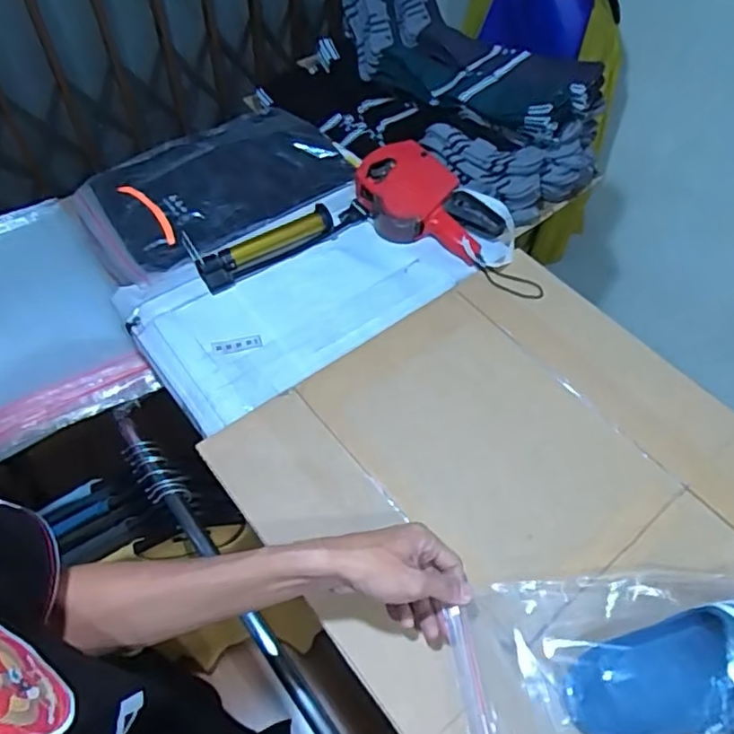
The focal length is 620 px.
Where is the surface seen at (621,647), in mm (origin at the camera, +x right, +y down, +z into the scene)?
(218, 240, 532)

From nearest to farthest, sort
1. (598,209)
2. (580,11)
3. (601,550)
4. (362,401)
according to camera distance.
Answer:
1. (601,550)
2. (362,401)
3. (580,11)
4. (598,209)

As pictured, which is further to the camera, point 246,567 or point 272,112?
point 272,112

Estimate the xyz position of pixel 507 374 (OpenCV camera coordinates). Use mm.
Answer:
(162, 9, 715)

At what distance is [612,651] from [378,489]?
256 millimetres

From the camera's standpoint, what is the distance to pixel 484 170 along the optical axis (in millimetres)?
1034

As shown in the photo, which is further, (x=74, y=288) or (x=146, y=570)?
(x=74, y=288)

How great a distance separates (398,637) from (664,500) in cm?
30.9

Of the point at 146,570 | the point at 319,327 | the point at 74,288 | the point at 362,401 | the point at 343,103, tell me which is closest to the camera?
the point at 146,570

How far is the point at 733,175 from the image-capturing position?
1.533 meters

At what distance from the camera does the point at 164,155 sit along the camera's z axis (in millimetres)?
963

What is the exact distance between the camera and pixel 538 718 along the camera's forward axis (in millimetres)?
515

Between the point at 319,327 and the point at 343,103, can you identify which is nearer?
the point at 319,327

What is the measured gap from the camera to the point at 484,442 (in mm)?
657

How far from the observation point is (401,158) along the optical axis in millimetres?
887

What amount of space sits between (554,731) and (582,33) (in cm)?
136.0

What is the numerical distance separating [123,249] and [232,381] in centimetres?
32.2

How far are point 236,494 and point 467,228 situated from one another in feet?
1.605

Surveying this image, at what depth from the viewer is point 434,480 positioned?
0.644 m

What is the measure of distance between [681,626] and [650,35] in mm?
1482

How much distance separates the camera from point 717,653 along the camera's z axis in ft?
1.665

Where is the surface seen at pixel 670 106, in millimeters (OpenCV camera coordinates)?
(759, -651, 1551)

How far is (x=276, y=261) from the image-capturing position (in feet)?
2.710
